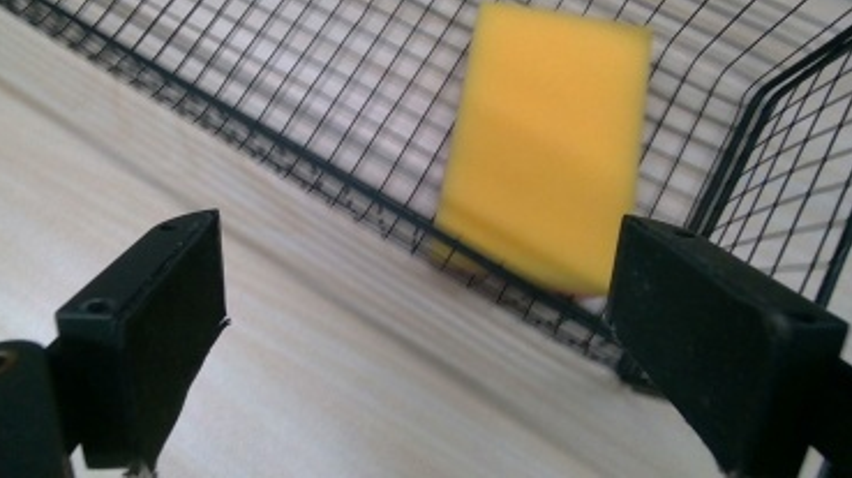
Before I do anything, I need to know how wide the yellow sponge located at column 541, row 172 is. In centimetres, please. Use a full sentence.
Edge to edge, the yellow sponge located at column 541, row 172 spans 6.9 cm.

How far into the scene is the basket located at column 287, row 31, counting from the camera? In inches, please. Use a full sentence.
The basket located at column 287, row 31 appears at a camera distance of 9.6 in.

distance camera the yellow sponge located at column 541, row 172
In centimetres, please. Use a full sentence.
The distance between the lens and the yellow sponge located at column 541, row 172 is 18.8 cm.

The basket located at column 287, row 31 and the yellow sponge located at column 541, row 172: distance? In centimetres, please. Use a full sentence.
The estimated distance from the yellow sponge located at column 541, row 172 to the basket located at column 287, row 31 is 13.9 cm.

